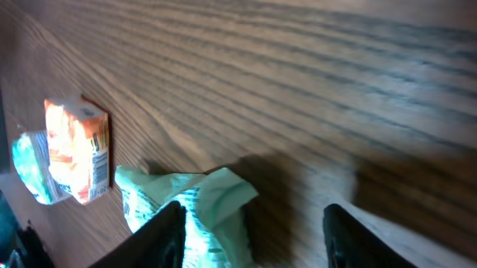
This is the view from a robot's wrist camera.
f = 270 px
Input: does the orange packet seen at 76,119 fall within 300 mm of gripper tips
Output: Yes.
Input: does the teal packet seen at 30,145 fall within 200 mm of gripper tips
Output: No.
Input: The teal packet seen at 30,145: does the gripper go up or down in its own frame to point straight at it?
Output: Down.
